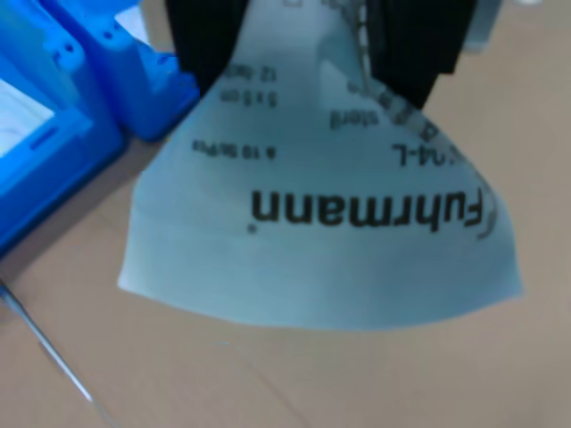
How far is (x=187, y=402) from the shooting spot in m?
0.315

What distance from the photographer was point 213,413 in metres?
0.311

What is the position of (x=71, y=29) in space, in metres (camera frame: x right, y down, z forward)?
(-0.127, -0.108, 0.326)

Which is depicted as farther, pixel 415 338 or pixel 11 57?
pixel 11 57

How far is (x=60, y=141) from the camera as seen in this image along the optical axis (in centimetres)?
34.5

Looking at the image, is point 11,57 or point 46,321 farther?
point 11,57

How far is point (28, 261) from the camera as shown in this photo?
370 millimetres

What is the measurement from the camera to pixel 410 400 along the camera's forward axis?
0.998 ft

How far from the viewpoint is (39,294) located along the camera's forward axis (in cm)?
35.7

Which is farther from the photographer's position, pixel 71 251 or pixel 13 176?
pixel 71 251

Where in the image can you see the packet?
(321, 232)

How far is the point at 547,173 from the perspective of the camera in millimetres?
369

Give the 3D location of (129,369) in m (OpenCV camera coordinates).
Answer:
(-0.093, 0.093, 0.328)

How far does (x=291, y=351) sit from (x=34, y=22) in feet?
0.775

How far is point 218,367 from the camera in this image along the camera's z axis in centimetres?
32.4

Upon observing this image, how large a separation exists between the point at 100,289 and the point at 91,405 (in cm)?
7.2

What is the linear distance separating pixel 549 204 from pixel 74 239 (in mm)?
313

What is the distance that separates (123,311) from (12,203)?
0.095 m
